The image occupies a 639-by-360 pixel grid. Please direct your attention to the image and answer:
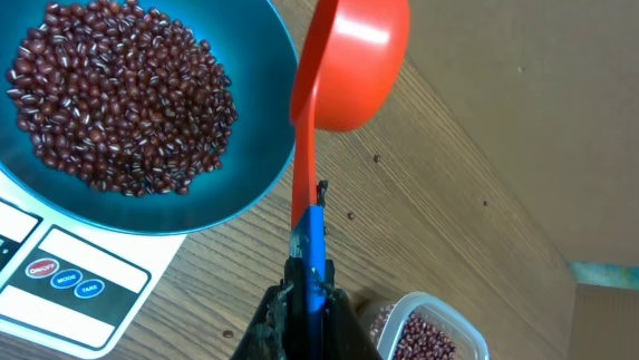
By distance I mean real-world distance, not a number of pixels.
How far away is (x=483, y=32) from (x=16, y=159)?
17.01 inches

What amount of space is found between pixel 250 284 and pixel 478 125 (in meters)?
0.394

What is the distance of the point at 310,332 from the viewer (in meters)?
0.075

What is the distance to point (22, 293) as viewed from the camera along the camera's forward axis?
0.208m

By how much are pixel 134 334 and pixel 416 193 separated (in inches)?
13.17

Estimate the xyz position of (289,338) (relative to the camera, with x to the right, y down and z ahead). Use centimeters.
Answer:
(-0.6, 3.0, 6.9)

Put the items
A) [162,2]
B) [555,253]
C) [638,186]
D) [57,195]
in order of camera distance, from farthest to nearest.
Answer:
[555,253]
[638,186]
[162,2]
[57,195]

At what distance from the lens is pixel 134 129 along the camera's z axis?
0.709 feet

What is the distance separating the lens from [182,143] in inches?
9.33

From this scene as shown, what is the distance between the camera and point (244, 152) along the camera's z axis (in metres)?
0.252

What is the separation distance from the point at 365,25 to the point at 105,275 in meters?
0.219

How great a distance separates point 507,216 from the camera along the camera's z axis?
585 mm

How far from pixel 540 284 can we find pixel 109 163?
27.04 inches

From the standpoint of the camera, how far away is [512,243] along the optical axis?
586 mm

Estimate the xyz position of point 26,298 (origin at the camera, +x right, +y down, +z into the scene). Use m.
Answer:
(-0.171, 0.069, 0.209)

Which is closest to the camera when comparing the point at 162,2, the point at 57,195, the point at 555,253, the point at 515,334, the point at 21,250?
the point at 57,195

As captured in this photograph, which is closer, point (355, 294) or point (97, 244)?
point (97, 244)

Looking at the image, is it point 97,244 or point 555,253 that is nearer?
point 97,244

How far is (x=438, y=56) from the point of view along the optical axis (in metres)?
0.455

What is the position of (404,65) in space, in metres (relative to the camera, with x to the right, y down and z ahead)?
(0.109, -0.148, 0.462)

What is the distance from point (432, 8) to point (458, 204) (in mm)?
259

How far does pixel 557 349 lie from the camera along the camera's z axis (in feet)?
2.112
